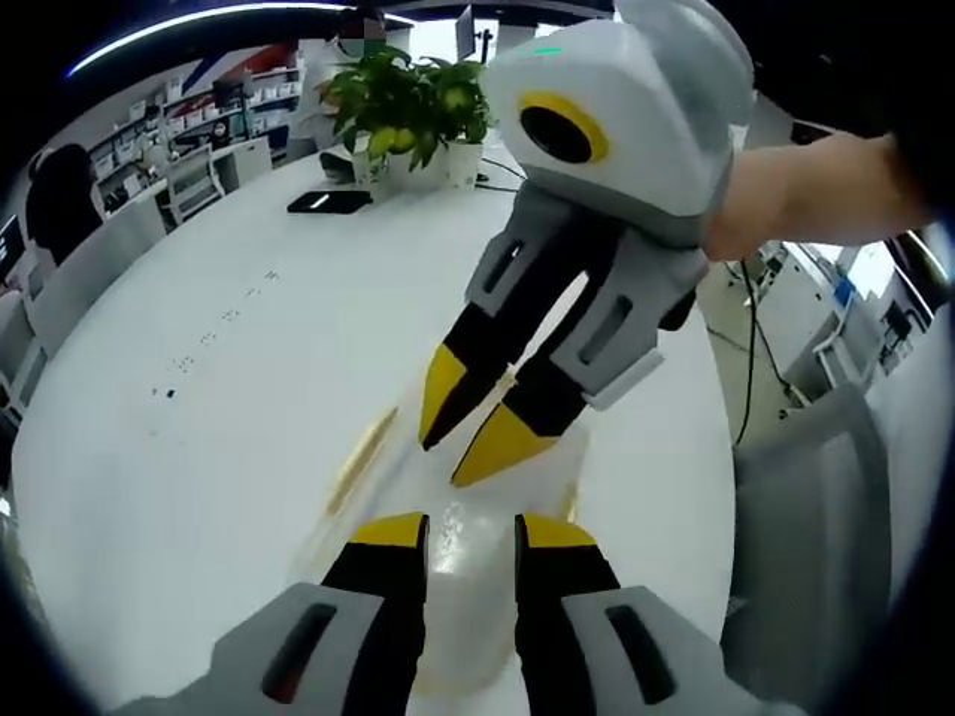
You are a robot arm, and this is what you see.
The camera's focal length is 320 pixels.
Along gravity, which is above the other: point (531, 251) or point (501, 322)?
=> Point (531, 251)
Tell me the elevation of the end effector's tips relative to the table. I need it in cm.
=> Roughly 9.1cm
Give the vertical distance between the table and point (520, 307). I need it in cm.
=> Roughly 13.8cm
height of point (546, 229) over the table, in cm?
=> Roughly 16.7cm
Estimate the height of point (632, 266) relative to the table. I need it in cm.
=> Roughly 17.3cm
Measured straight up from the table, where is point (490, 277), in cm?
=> Roughly 14.3cm
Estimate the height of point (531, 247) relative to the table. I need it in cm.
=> Roughly 15.9cm
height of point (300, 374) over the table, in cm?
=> Roughly 0.0cm
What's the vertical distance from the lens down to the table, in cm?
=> Roughly 21.9cm
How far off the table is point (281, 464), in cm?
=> Roughly 0.0cm
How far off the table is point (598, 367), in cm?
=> Roughly 14.6cm
